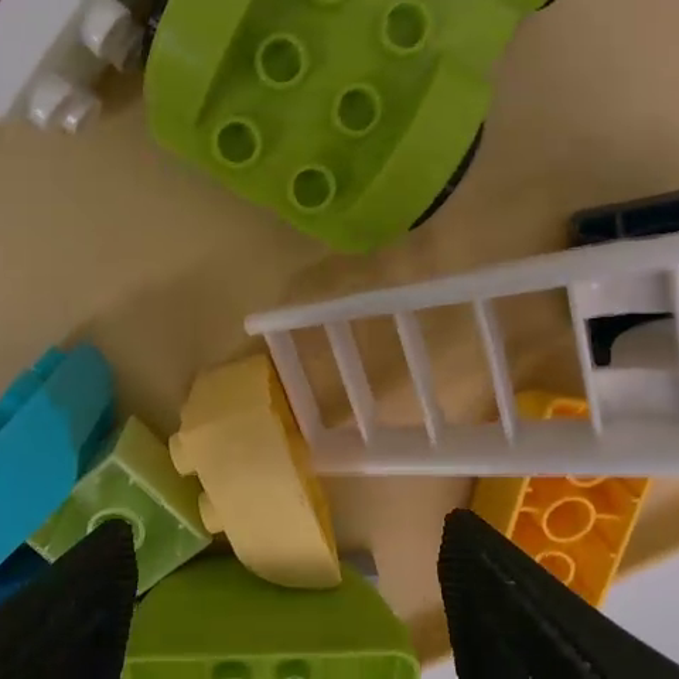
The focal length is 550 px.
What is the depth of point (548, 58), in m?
0.126
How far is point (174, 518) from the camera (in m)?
0.130
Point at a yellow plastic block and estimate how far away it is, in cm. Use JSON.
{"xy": [238, 439], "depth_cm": 12.1}
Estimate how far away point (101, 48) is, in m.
0.096
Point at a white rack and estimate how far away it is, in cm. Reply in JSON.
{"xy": [659, 396], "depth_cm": 10.4}
